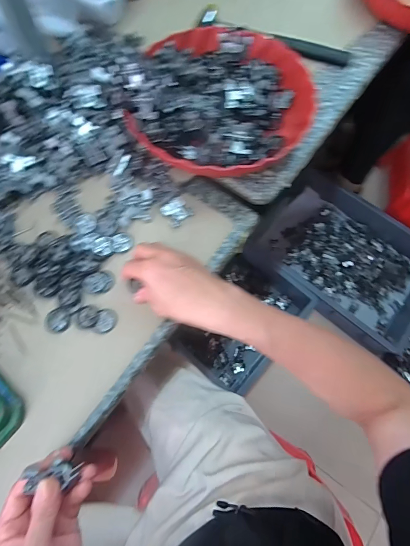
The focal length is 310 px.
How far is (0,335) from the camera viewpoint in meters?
0.36

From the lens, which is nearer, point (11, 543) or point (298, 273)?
point (11, 543)

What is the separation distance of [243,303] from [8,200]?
0.34 m

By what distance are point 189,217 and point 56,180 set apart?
185mm

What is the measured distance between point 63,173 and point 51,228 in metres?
0.07

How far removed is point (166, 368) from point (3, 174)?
39.5cm

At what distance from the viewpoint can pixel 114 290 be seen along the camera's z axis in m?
0.38

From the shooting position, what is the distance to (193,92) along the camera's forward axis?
1.250ft

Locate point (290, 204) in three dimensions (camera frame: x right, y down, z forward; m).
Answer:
(0.334, -0.267, 1.216)

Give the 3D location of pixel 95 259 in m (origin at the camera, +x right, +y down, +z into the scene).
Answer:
(-0.133, -0.016, 0.380)

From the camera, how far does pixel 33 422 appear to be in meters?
0.33

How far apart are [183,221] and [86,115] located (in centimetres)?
19.4

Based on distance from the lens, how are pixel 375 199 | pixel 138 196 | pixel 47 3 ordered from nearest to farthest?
pixel 138 196 < pixel 47 3 < pixel 375 199

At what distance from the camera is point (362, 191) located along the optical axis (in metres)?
1.26

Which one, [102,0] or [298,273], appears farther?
[298,273]

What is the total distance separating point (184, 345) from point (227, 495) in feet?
1.95

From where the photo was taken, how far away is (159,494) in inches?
17.02

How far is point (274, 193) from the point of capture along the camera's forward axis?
40.8 centimetres

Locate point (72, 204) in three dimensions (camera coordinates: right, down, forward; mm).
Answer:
(-175, -91, 411)

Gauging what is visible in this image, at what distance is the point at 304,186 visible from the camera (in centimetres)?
120.5

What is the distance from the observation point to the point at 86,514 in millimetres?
452

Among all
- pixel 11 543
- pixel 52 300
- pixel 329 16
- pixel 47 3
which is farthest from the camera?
pixel 329 16
